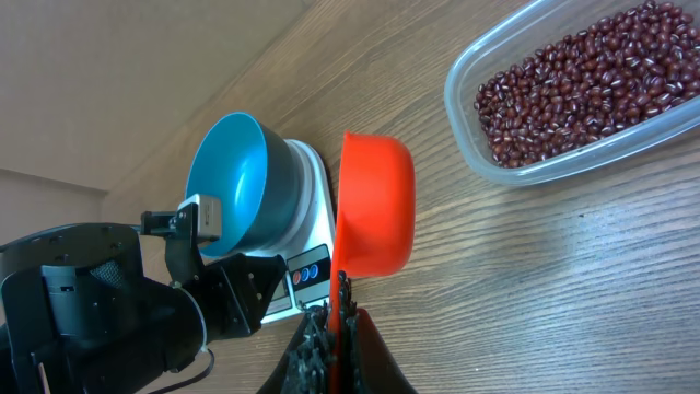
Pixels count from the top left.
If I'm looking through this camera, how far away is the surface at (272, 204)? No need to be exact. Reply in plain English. Around 14 in.
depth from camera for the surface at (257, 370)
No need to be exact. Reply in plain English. Roughly 18 in from the viewpoint.
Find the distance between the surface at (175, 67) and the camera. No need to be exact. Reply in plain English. Maybe 24 in.
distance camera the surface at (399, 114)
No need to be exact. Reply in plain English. Around 15 in.
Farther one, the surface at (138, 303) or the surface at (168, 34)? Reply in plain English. The farther one is the surface at (168, 34).
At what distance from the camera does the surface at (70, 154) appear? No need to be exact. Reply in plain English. About 31 in.
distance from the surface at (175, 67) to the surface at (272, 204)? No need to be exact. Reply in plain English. Roughly 16 in in a straight line.
